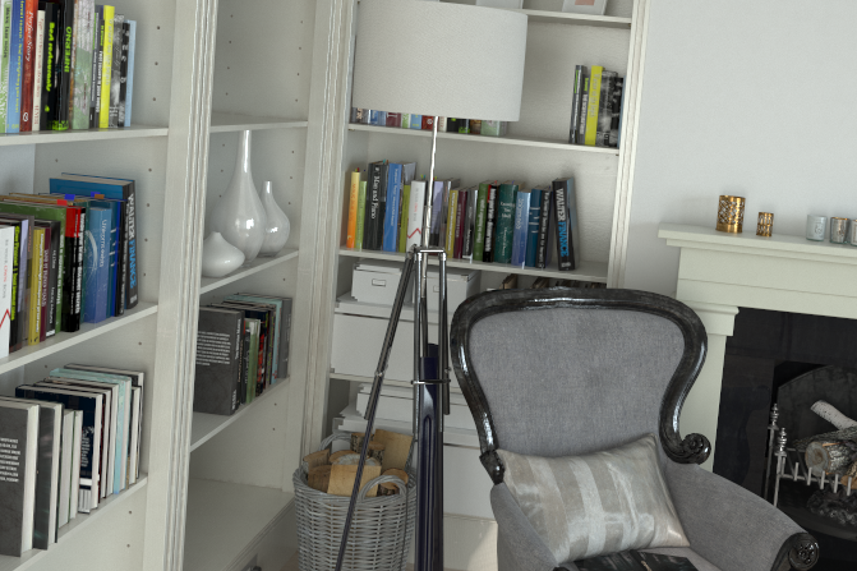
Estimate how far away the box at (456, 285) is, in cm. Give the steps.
Opposite edges: (427, 288), (480, 288)
True size ≈ 17.7 cm
Apparent size = 480 - 427 = 53 px
Focal length ≈ 1130 px
Distance = focal length * true size / apparent size = 1130 * 17.7 / 53 = 377.4 cm
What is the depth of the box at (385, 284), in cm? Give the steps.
Opposite edges: (351, 285), (412, 285)
True size ≈ 20.4 cm
Apparent size = 412 - 351 = 61 px
Distance = focal length * true size / apparent size = 1130 * 20.4 / 61 = 377.9 cm
